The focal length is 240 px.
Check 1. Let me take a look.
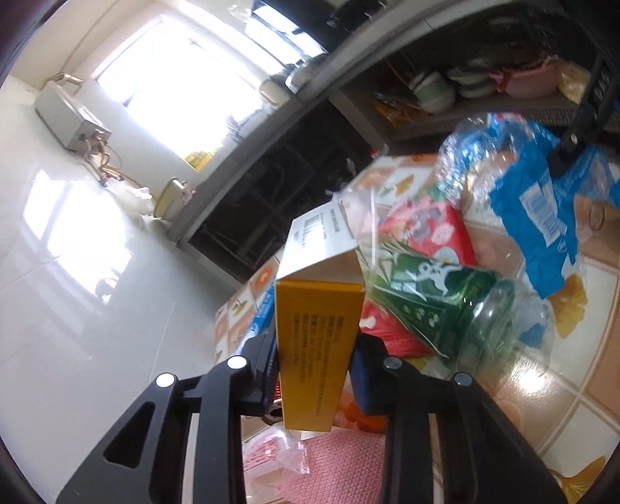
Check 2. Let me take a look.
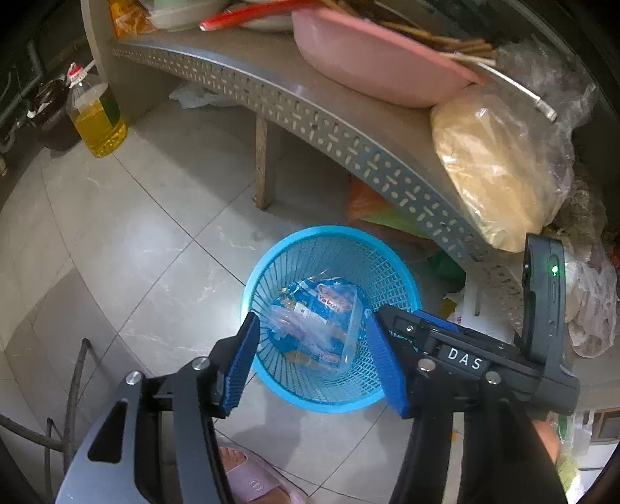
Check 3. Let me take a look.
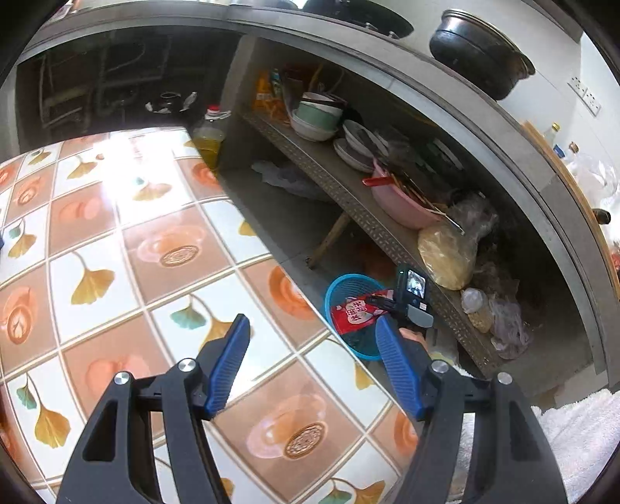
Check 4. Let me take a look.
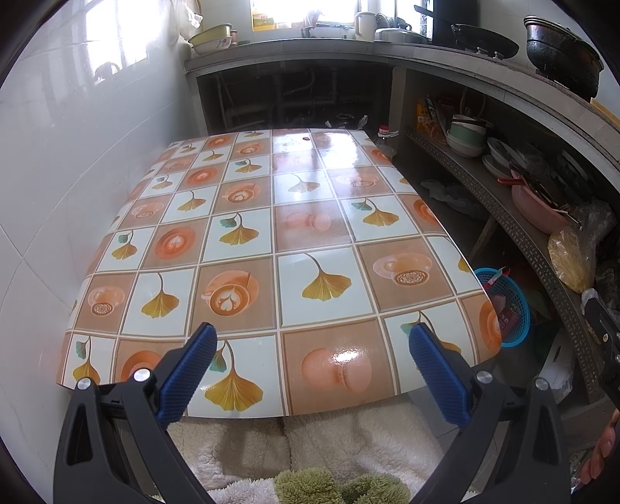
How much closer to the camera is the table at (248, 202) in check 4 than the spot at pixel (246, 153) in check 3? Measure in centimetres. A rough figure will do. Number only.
68
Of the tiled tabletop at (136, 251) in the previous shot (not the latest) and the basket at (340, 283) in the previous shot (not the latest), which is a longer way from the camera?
basket
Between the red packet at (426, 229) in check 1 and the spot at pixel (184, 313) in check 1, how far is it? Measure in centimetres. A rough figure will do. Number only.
63
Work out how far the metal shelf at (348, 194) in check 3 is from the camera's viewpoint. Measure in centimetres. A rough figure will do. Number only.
65
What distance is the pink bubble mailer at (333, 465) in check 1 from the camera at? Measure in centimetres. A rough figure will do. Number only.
12
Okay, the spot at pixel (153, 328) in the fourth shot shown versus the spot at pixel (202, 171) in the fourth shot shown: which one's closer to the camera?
spot at pixel (153, 328) in the fourth shot shown
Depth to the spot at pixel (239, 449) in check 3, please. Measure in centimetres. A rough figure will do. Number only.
13
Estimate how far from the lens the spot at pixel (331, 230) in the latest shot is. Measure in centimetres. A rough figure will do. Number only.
31
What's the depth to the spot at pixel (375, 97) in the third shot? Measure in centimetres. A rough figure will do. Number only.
89
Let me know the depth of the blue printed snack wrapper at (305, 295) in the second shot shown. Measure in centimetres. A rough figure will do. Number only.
44
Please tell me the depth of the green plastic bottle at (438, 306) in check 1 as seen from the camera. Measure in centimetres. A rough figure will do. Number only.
13
